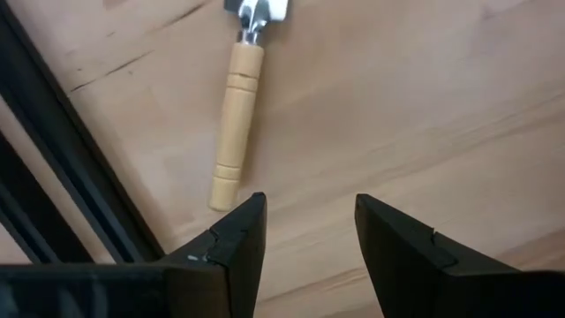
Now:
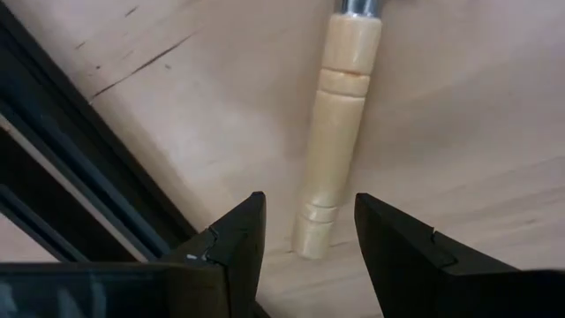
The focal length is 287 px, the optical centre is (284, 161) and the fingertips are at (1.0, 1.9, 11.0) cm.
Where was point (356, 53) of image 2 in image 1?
[247, 64]
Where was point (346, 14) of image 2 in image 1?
[242, 43]
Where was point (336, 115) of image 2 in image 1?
[236, 101]
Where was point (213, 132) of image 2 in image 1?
[158, 121]
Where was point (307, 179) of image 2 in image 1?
[218, 147]
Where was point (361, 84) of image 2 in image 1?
[253, 83]
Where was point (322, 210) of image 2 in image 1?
[229, 169]
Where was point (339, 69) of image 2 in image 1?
[238, 73]
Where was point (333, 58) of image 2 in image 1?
[234, 67]
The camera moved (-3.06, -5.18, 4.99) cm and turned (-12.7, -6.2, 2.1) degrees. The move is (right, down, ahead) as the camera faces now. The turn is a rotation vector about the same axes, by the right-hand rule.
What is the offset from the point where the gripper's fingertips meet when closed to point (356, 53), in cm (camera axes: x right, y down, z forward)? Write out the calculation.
Same point in image 1: (247, 64)
Lens distortion: small
With the camera's turn undone = (247, 64) rotated by (12.7, 6.2, -2.1) degrees = (271, -12)
Shift in x = 271 - 356 = -85 px
Pixels from centre = 271 - 284 = -13 px
Depth = (focal length * move right - pixels from centre * move ahead) / shift = (287 * (-3.06) - (-13) * 4.99) / (-85) = (-878.22 - (-64.87)) / (-85) = -813.35 / (-85) = 9.6 cm
Right of the camera = (x - centre x) * depth / focal length = (356 - 284) * 9.6 / 287 = 2.4 cm
Down from the camera = (y - centre y) * depth / focal length = (53 - 161) * 9.6 / 287 = -3.6 cm
Offset = (right, down, depth) - fingertips = (2.4, -3.6, 9.6) - (1.0, 1.9, 11.0) = (1.4, -5.5, -1.4) cm
Between the fingers? no
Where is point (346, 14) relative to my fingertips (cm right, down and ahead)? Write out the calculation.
Same point in image 1: (242, 43)
Lens distortion: small
With the camera's turn undone = (242, 43) rotated by (12.7, 6.2, -2.1) degrees = (264, -37)
Shift in x = 264 - 346 = -82 px
Pixels from centre = 264 - 284 = -20 px
Depth = (focal length * move right - pixels from centre * move ahead) / shift = (287 * (-3.06) - (-20) * 4.99) / (-82) = (-878.22 - (-99.8)) / (-82) = -778.42 / (-82) = 9.5 cm
Right of the camera = (x - centre x) * depth / focal length = (346 - 284) * 9.5 / 287 = 2.1 cm
Down from the camera = (y - centre y) * depth / focal length = (14 - 161) * 9.5 / 287 = -4.9 cm
Offset = (right, down, depth) - fingertips = (2.1, -4.9, 9.5) - (1.0, 1.9, 11.0) = (1.1, -6.8, -1.5) cm
Between the fingers? no
